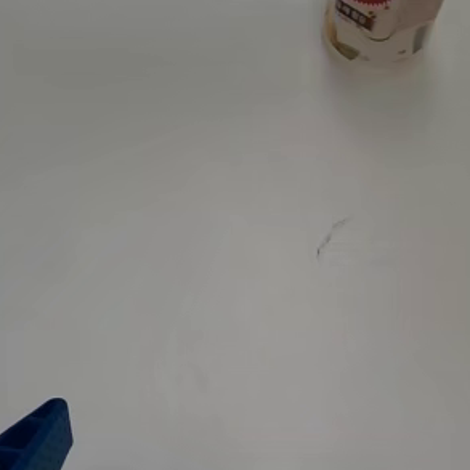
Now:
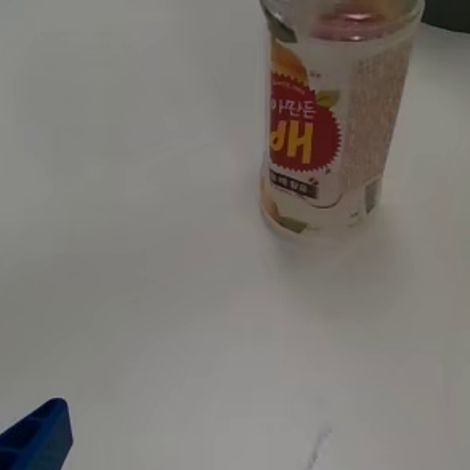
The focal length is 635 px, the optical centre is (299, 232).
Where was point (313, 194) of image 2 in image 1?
[369, 27]
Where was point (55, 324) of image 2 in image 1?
[136, 97]
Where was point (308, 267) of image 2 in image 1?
[353, 91]
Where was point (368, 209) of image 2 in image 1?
[415, 49]
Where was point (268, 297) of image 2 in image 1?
[314, 109]
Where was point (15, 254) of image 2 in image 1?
[108, 32]
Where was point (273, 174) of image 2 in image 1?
[339, 2]
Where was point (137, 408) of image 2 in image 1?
[194, 175]
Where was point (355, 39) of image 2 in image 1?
out of view
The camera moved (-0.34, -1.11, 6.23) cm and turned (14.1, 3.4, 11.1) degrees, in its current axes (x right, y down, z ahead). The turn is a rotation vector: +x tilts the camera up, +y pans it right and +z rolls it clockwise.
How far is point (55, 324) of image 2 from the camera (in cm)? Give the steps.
In image 1: (136, 97)
Lens distortion: small
Corrected for the turn = (136, 97) rotated by (-14.1, -3.4, -11.1) degrees = (90, 291)
Disparity in x = 90 − 55 = 35 px
Pixels from centre = 90 − 299 = -209 px
Depth = (focal length × move right − pixels from centre × move ahead) / disparity = (635 × (-0.34) − (-209) × 6.23) / 35 = (-215.9 − (-1302.07)) / 35 = 1086.17 / 35 = 31.0 cm
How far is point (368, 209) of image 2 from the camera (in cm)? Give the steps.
In image 1: (415, 49)
Lens distortion: small
Corrected for the turn = (415, 49) rotated by (-14.1, -3.4, -11.1) degrees = (352, 196)
Disparity in x = 352 − 368 = -16 px
Pixels from centre = 352 − 299 = 53 px
Depth = (focal length × move right − pixels from centre × move ahead) / disparity = (635 × (-0.34) − 53 × 6.23) / (-16) = (-215.9 − 330.19) / (-16) = -546.09 / (-16) = 34.1 cm
